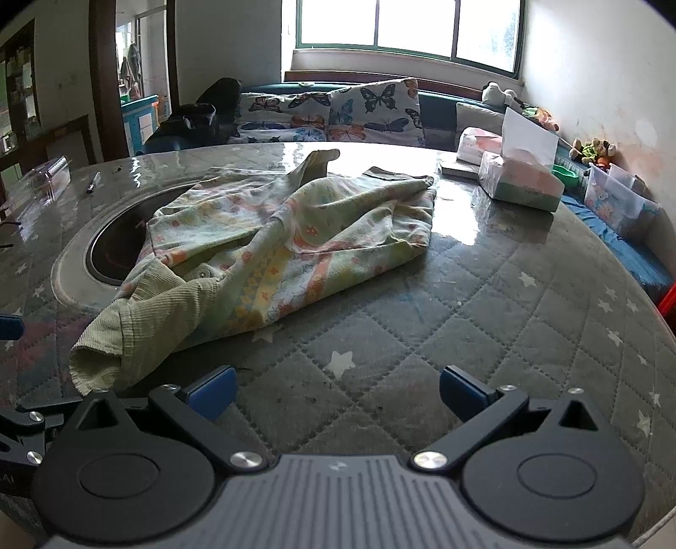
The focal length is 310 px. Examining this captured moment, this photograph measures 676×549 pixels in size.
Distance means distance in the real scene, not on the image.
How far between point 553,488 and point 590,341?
0.28 meters

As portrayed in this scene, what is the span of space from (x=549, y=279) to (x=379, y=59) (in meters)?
2.58

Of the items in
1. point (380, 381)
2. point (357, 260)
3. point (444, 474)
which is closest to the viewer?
point (444, 474)

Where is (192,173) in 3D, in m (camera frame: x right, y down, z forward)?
(-0.286, -0.230, 0.527)

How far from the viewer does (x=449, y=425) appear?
0.596 feet

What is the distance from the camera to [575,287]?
0.963ft

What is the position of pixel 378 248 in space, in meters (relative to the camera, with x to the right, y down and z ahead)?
(0.036, -0.042, 0.294)

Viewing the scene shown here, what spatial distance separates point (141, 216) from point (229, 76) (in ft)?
5.53

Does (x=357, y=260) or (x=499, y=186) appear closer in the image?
(x=357, y=260)

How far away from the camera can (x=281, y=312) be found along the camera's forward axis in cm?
24.8

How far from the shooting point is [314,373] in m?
0.21

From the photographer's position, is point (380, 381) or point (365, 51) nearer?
point (380, 381)

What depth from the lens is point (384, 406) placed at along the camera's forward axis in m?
0.19

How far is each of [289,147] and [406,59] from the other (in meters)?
2.23

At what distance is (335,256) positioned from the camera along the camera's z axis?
0.29m

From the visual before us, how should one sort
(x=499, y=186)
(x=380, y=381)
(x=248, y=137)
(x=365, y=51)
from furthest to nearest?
(x=365, y=51) → (x=248, y=137) → (x=499, y=186) → (x=380, y=381)

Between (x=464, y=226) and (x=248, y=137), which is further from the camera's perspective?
(x=248, y=137)

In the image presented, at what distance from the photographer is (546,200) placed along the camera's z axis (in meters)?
0.44

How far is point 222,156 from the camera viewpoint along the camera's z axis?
0.61m

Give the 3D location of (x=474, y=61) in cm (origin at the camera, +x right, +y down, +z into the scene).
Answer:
(123.0, -211.4, 208.7)

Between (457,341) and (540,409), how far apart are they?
169mm

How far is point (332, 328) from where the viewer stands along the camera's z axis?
0.804 feet

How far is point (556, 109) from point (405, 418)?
2.60 m
